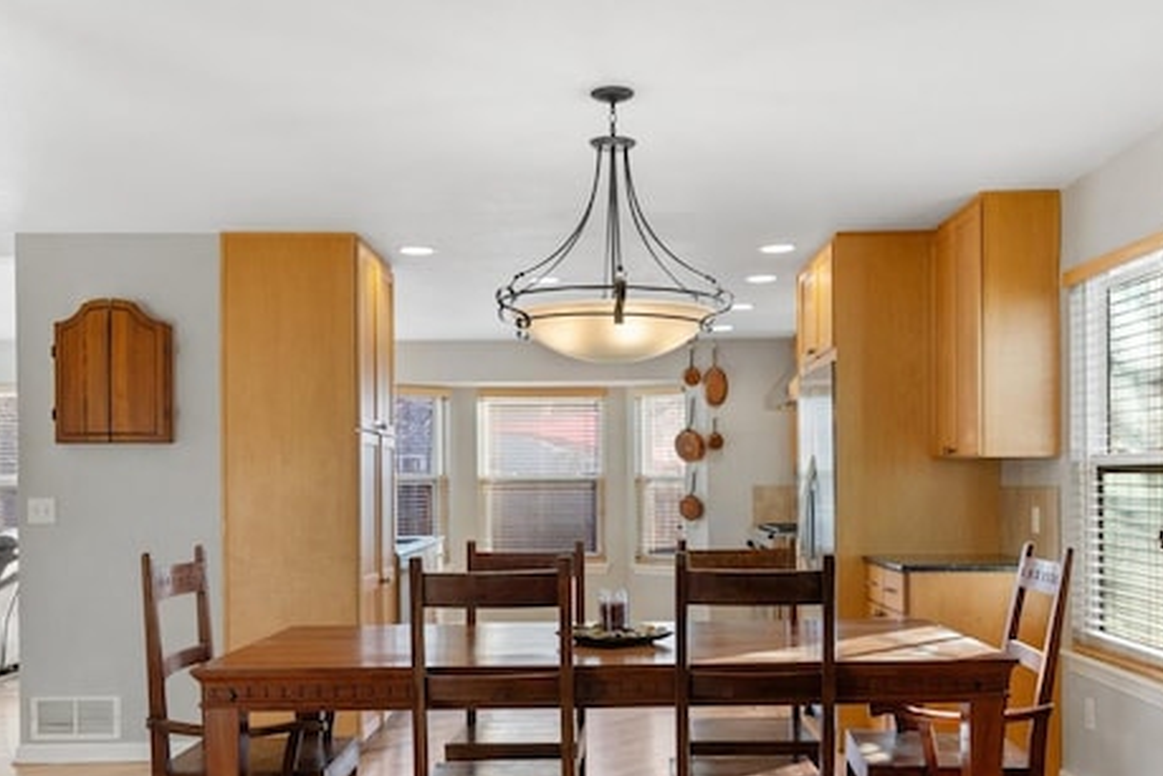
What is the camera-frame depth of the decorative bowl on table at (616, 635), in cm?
328.9
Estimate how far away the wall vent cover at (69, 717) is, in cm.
526.2
